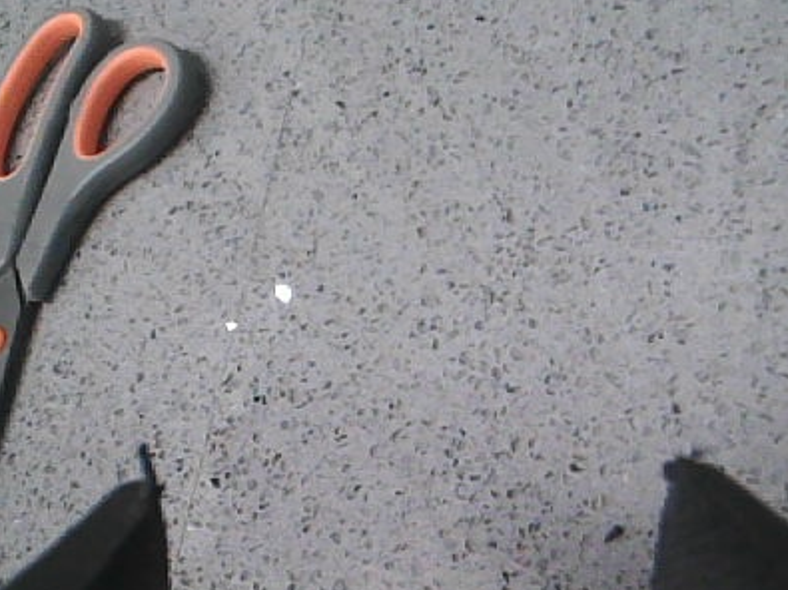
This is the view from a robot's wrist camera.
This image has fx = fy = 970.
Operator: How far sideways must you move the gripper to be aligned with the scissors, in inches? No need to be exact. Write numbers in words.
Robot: Left: five inches
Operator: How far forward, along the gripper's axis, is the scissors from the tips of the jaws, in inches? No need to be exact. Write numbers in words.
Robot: Eight inches
